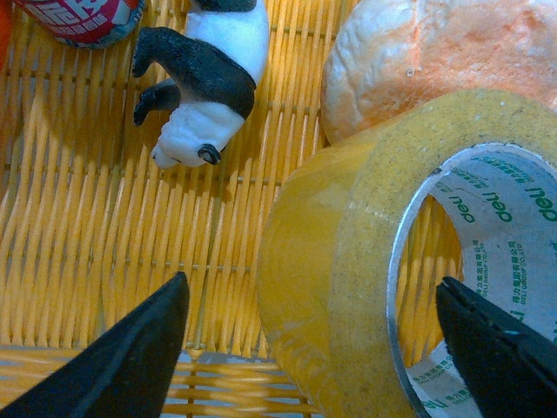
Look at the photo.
(1) How far away from the viewer does the spot at (71,104) sit? Give it in metres. Roughly is fine. Digits only.
Solution: 0.15
(2) i need the depth for the spot at (422,288)
Give it in metres. Roughly is fine. Digits only.
Solution: 0.15
(3) Work out which of the spot at (534,288) and the spot at (132,181) is closer to the camera.
Solution: spot at (534,288)
(4) Tell me how far into the scene the spot at (145,103) sits, measured from the camera. Give it in metres. Roughly is fine. Digits only.
Solution: 0.14
(5) Please report the distance between the lens and the spot at (204,260). Give it in metres. Roughly is fine. Digits only.
Solution: 0.15
